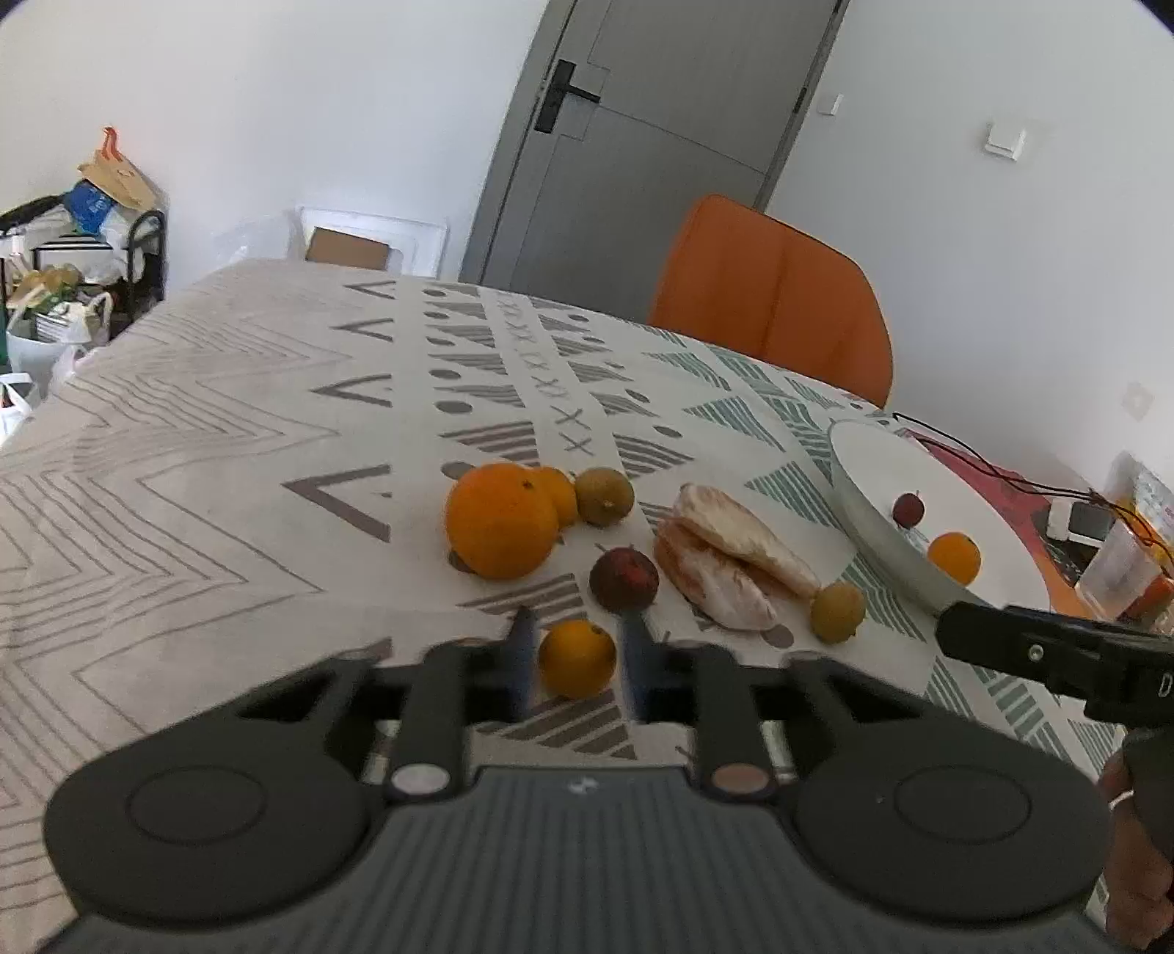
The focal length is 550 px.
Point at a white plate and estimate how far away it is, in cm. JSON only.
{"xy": [878, 465], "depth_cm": 36.8}
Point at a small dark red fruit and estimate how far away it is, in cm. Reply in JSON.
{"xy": [907, 511], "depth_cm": 33.4}
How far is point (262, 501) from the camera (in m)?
0.178
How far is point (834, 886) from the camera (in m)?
0.039
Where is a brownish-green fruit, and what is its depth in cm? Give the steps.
Pixel: (605, 494)
Endpoints: (600, 467), (610, 525)
Span in pixels = sqrt((610 - 600)**2 + (525 - 467)**2) = 59 px
Real span ~ 2.5 cm
Distance from the camera = focal length * real span / span in pixels = 550 * 2.5 / 59 = 23.3 cm
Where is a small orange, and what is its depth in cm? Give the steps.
Pixel: (499, 521)
Endpoints: (468, 472), (531, 571)
Span in pixels = sqrt((531 - 468)**2 + (571 - 472)**2) = 117 px
Real span ~ 4.1 cm
Distance from the camera = focal length * real span / span in pixels = 550 * 4.1 / 117 = 19.3 cm
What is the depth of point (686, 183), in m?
1.488
